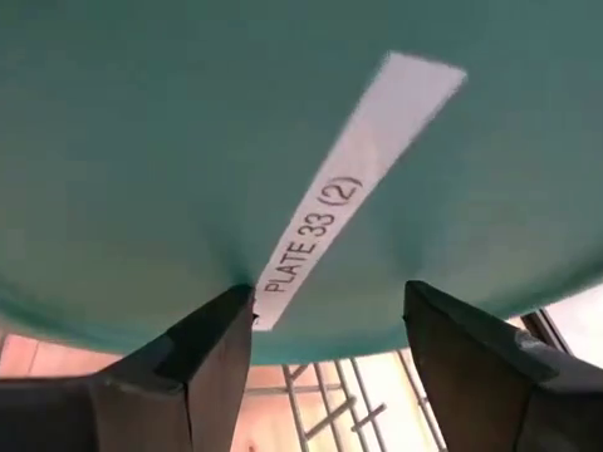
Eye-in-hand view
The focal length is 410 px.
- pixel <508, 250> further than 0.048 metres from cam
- Yes
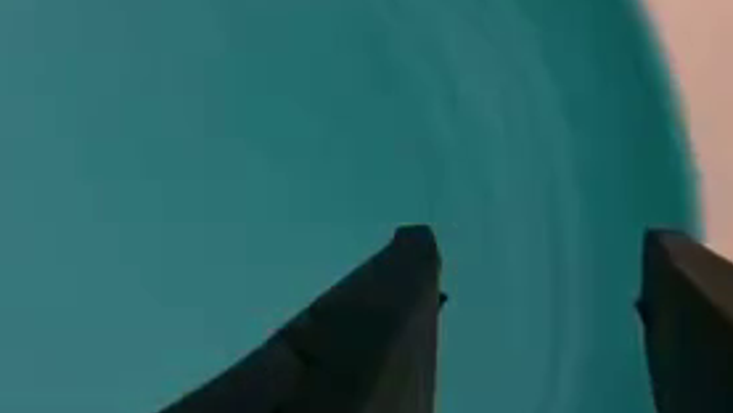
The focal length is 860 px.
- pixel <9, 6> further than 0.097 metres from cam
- Yes
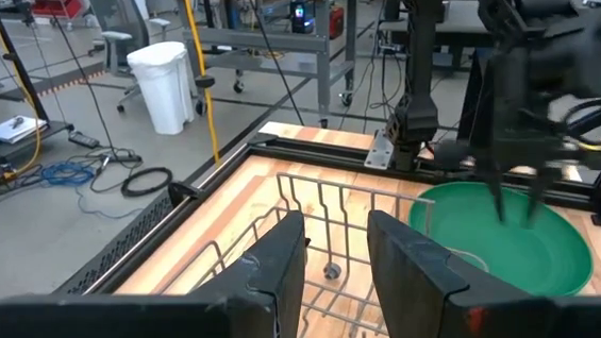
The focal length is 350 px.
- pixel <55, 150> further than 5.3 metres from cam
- No
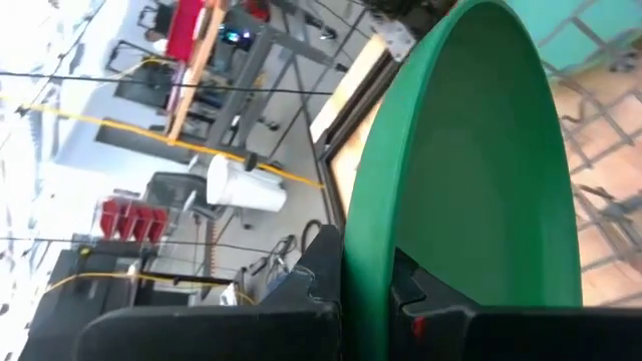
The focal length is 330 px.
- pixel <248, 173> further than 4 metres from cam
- No
